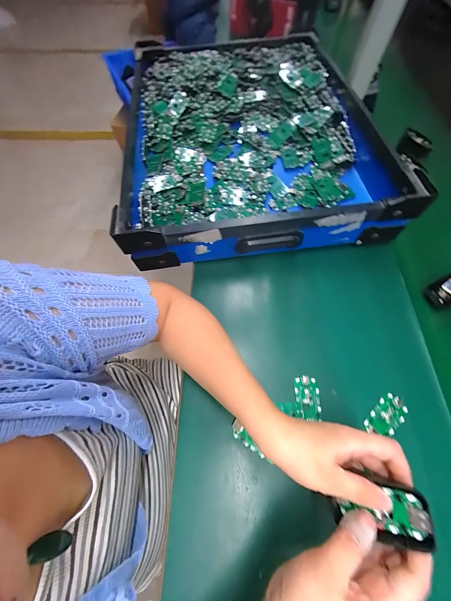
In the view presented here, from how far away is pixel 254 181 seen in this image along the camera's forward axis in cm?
45.4

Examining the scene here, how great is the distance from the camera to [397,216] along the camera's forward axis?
1.119ft

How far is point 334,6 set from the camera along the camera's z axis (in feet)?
3.152

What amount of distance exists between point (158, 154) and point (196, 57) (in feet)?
0.940

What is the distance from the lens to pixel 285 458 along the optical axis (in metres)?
0.201

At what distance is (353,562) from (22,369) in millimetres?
274

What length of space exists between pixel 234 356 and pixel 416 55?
55.65 inches

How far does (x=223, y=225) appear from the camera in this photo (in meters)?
0.322

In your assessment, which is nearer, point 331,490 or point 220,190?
point 331,490

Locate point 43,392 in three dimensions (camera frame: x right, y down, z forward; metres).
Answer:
(-0.122, 0.062, 0.155)

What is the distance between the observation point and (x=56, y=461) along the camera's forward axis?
17.2 cm

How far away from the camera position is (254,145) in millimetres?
496

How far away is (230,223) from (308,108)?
16.80 inches

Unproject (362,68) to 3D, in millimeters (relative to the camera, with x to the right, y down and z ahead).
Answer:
(282, -478, 476)

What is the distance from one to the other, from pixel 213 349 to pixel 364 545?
20.0cm

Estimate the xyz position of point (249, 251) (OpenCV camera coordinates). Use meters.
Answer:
(0.040, -0.081, 0.382)

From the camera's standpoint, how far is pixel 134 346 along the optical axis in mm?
244

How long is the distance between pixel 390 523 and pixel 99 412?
255mm

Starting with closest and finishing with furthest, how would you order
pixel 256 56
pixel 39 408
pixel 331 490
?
pixel 39 408
pixel 331 490
pixel 256 56

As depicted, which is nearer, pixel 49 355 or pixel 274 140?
pixel 49 355

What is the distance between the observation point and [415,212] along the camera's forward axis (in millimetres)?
338

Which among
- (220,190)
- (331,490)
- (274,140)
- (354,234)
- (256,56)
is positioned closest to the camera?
(331,490)

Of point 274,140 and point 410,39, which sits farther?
point 410,39
